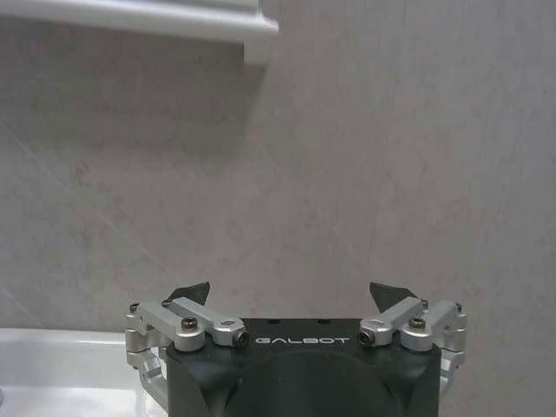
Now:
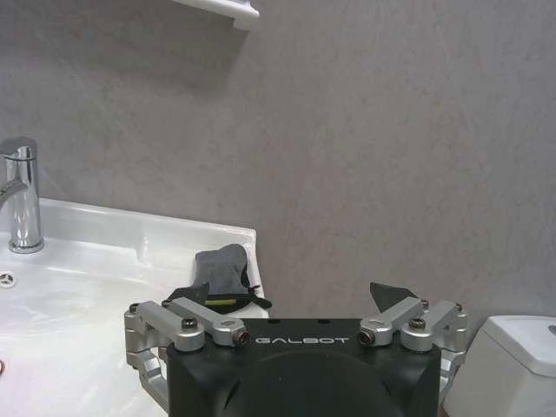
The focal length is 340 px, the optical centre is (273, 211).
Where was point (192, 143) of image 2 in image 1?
[204, 230]
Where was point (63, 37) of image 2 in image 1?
[19, 111]
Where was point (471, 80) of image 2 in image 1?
out of view
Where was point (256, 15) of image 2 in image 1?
[274, 30]
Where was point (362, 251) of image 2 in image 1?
[467, 353]
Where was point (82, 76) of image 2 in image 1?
[48, 159]
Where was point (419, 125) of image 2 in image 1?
[530, 163]
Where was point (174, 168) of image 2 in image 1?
[182, 266]
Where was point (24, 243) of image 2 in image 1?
out of view
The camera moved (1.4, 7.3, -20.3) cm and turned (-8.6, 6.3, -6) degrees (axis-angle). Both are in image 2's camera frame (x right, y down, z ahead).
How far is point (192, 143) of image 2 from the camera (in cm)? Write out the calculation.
Same point in image 1: (204, 230)
Lens distortion: small
Without the rotation = (204, 230) rotated by (8.6, -6.3, 6) degrees = (165, 169)
Parallax in x = 165 - 192 = -27 px
Pixels from centre = 165 - 273 = -108 px
Depth = (focal length * move right - pixels from centre * move ahead) / parallax = (340 * 1.4 - (-108) * (-20.3)) / (-27) = (476 - 2192.4) / (-27) = -1716.4 / (-27) = 63.6 cm
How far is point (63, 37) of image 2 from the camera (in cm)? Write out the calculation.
Same point in image 1: (19, 111)
Lens distortion: small
Without the rotation = (19, 111) rotated by (8.6, -6.3, 6) degrees = (-48, 6)
Parallax in x = -48 - 63 = -111 px
Pixels from centre = -48 - 273 = -321 px
Depth = (focal length * move right - pixels from centre * move ahead) / parallax = (340 * 1.4 - (-321) * (-20.3)) / (-111) = (476 - 6516.3) / (-111) = -6040.3 / (-111) = 54.4 cm
